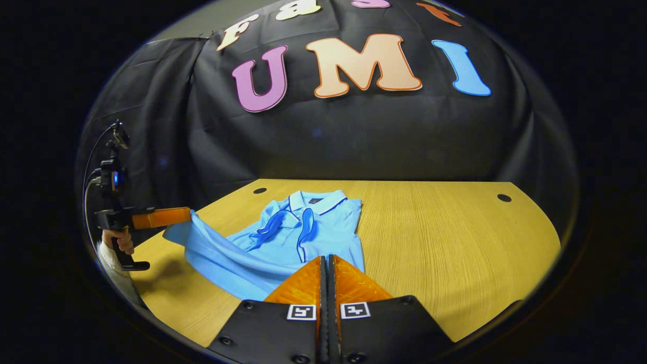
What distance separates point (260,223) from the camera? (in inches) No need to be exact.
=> 15
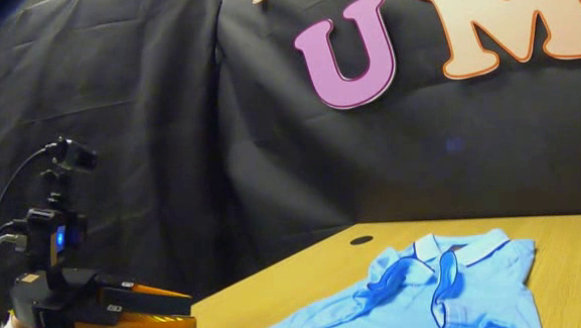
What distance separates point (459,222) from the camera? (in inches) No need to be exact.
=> 24
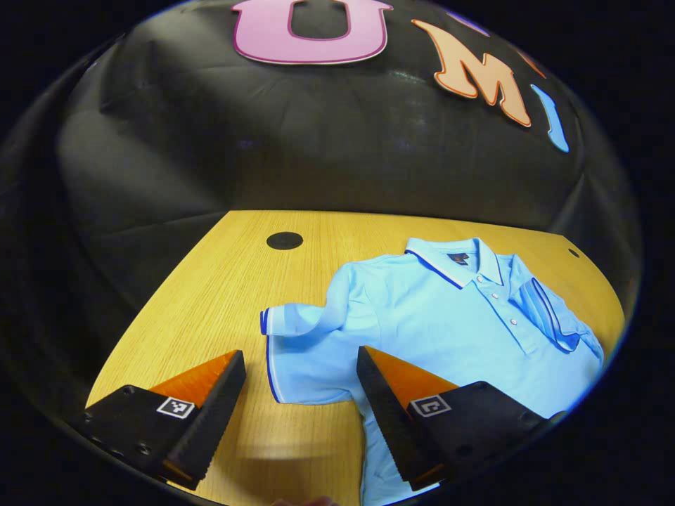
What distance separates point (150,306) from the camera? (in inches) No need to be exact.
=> 7
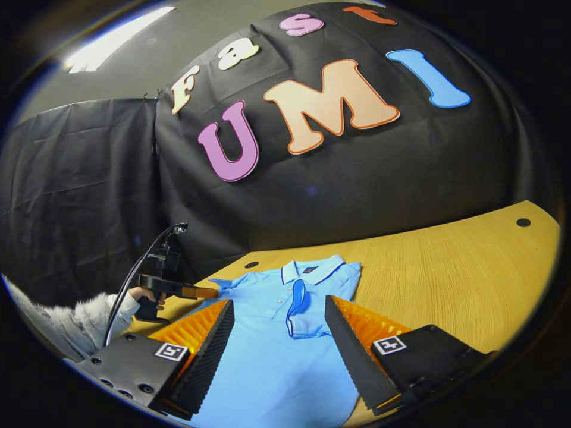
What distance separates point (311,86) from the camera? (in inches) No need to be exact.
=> 19
